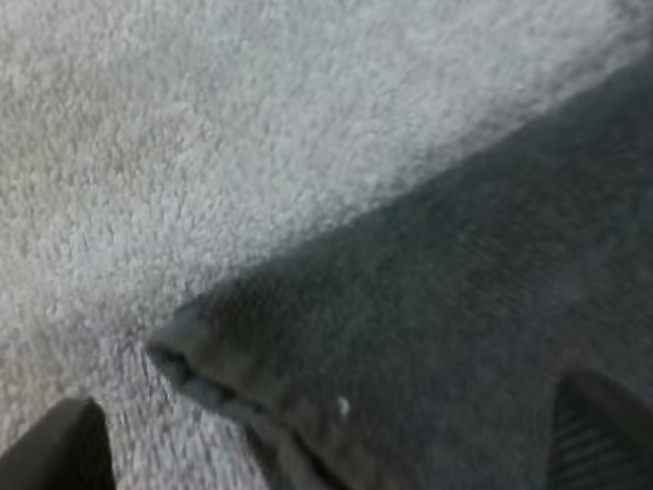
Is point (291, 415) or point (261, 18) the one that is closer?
point (291, 415)

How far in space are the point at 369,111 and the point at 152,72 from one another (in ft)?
0.18

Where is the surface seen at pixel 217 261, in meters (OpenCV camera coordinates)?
(-0.026, 0.004, 0.216)

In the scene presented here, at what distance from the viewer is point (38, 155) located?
21.2cm

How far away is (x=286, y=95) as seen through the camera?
0.23m

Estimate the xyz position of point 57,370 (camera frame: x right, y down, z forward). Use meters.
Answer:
(-0.060, 0.028, 0.204)

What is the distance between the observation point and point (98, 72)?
219mm

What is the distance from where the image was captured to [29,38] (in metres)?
0.22

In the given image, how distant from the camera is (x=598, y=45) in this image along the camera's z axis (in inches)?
9.88

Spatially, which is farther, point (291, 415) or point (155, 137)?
point (155, 137)

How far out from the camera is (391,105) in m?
0.23

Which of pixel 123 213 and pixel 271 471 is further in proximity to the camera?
pixel 123 213

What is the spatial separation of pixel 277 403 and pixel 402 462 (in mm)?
21

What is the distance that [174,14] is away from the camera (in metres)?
0.23

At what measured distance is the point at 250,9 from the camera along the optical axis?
0.23m

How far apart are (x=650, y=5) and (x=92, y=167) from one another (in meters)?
0.16

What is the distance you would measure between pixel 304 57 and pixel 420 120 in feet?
0.11

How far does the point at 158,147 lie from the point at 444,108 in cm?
7.4

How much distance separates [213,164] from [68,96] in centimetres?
3.8

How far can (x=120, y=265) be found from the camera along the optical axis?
21.1cm

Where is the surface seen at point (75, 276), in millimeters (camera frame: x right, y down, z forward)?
(-58, 7, 208)
